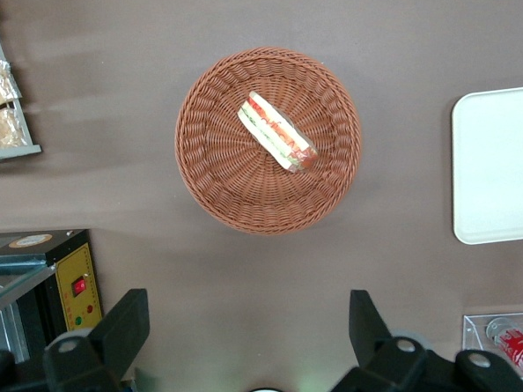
fingertip-to-reddish-brown wicker basket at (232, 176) distance = 0.44 m.
